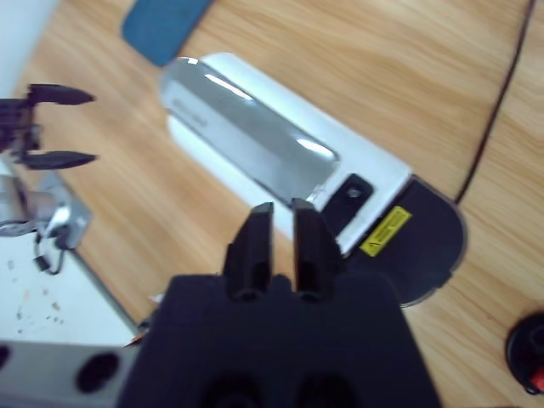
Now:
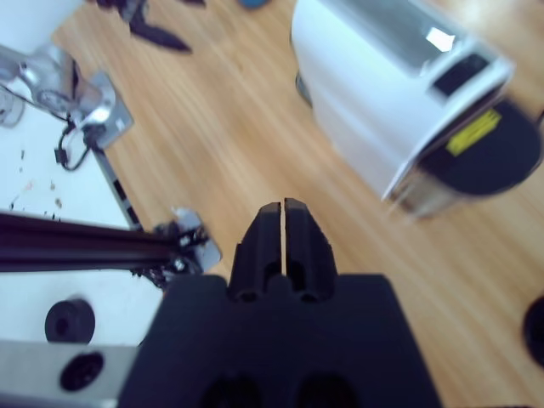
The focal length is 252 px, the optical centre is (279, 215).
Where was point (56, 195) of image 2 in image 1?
[51, 299]
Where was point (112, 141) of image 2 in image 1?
[80, 238]
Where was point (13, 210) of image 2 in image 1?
[20, 320]
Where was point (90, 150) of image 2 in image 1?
[65, 251]
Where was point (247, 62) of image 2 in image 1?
hidden
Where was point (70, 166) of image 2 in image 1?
[53, 269]
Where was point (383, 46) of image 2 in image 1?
[258, 180]
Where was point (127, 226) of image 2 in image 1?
[119, 317]
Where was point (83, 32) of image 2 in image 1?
hidden
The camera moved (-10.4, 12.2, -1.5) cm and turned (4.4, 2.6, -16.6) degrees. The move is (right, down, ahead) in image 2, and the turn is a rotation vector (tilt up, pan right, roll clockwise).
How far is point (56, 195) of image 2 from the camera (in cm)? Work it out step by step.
Match in image 1: (51, 299)
Lens distortion: small
Without the rotation = (51, 299) rotated by (-4.4, -2.6, 16.6) degrees = (6, 249)
Disparity in y = 249 − 195 = 54 px
Pixels from centre = 249 − 215 = 34 px
Depth = (focal length × move down − pixels from centre × move ahead) / disparity = (252 × 12.2 − 34 × (-1.5)) / 54 = (3074.4 − (-51)) / 54 = 3125.4 / 54 = 57.9 cm
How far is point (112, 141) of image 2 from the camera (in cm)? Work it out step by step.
Match in image 1: (80, 238)
Lens distortion: small
Without the rotation = (80, 238) rotated by (-4.4, -2.6, 16.6) degrees = (60, 197)
Disparity in y = 197 − 141 = 56 px
Pixels from centre = 197 − 215 = -18 px
Depth = (focal length × move down − pixels from centre × move ahead) / disparity = (252 × 12.2 − (-18) × (-1.5)) / 56 = (3074.4 − 27) / 56 = 3047.4 / 56 = 54.4 cm
